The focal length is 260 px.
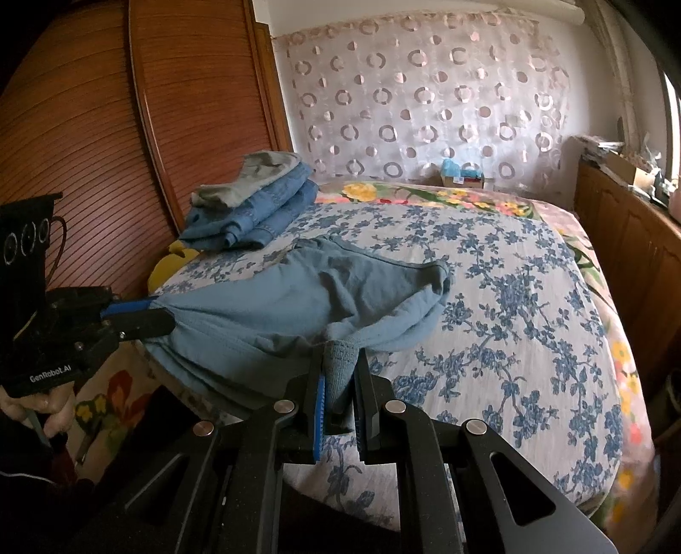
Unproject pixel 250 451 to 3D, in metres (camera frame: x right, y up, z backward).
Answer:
(-0.022, -0.040, -0.058)

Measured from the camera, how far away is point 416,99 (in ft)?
4.846

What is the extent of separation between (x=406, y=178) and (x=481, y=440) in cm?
216.3

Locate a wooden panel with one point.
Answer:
(106, 149)

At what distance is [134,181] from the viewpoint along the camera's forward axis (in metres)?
0.621

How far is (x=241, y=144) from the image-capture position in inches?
38.70

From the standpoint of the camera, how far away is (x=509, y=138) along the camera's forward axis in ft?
4.487

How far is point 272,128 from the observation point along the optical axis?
112.2 centimetres

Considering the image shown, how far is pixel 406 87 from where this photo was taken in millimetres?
1439

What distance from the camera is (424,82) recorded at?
4.473 ft

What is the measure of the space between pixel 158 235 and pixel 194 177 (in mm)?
256

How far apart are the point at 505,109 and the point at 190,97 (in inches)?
74.43

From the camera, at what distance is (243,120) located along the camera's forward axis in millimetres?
955

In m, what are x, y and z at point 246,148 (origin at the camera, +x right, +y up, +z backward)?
(-0.401, 0.656, -1.017)

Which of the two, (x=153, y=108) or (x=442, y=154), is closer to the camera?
(x=153, y=108)

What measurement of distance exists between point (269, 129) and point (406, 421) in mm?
1388

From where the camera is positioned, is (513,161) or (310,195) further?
(513,161)

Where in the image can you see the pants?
(277, 307)

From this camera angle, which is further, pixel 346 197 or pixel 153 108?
pixel 346 197
